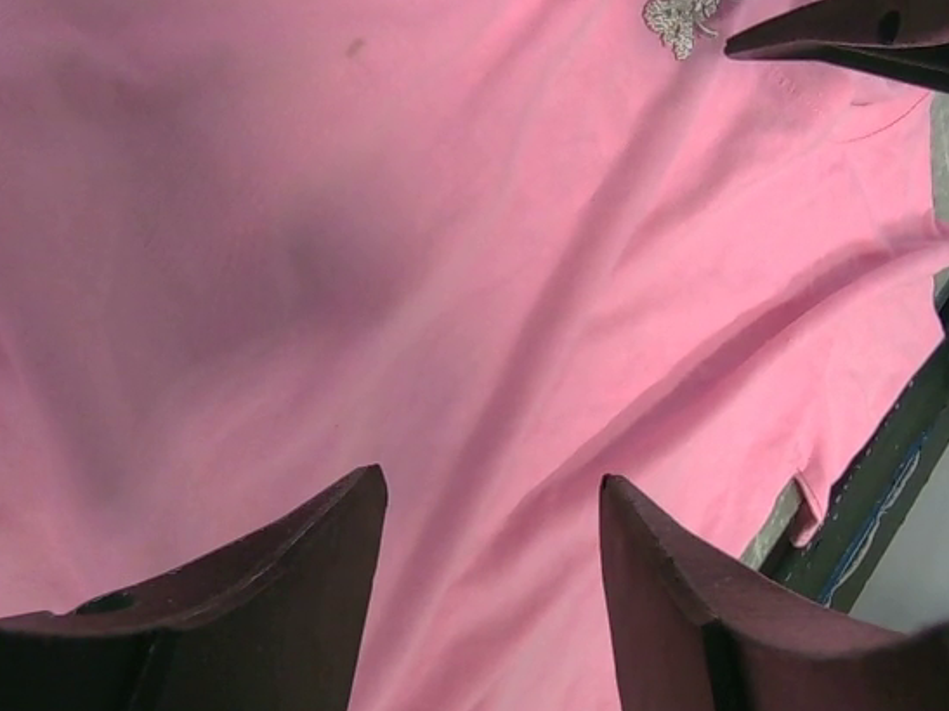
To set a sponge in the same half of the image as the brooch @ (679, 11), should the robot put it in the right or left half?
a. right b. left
a. right
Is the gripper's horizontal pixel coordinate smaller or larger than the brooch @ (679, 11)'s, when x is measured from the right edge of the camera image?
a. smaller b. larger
b. larger
